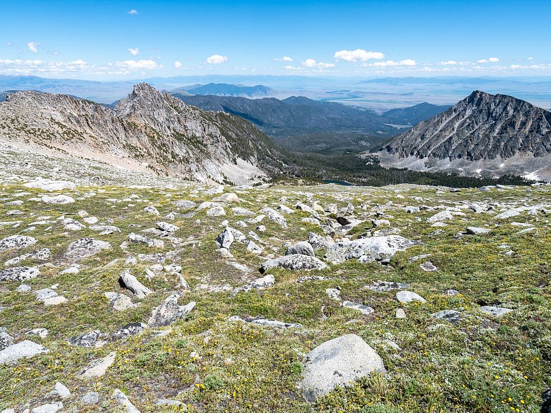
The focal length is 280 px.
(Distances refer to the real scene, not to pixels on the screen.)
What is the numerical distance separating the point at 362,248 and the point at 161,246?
14623mm

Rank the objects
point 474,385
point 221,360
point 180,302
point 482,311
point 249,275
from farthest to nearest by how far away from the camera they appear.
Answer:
point 249,275, point 180,302, point 482,311, point 221,360, point 474,385

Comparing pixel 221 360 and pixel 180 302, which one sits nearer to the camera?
pixel 221 360

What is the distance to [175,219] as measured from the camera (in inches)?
1030

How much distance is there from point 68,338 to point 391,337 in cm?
1264

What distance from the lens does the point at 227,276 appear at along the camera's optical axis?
17.2 m

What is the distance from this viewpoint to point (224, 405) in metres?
7.97

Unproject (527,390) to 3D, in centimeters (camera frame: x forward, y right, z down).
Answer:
(747, 658, 481)

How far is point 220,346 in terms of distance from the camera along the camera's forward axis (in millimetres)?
10557

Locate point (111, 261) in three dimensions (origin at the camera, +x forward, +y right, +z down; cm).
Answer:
(1725, -1030, 348)

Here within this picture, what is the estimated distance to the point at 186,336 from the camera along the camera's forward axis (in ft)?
36.9

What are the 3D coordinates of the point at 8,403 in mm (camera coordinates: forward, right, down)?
(7754, -7617, 5638)

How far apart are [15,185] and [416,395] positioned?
41629mm

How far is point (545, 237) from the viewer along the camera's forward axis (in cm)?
1855

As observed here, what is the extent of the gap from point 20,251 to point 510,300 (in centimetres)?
2680

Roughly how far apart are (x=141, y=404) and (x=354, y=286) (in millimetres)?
11209

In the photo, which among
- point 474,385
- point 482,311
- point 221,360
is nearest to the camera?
point 474,385

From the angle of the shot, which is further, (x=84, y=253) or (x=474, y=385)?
(x=84, y=253)

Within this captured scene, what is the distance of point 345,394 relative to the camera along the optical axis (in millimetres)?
8036

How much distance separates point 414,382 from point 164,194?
34876 millimetres

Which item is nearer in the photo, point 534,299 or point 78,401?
point 78,401

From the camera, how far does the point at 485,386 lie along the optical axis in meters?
7.76

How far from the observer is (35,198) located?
2731 cm
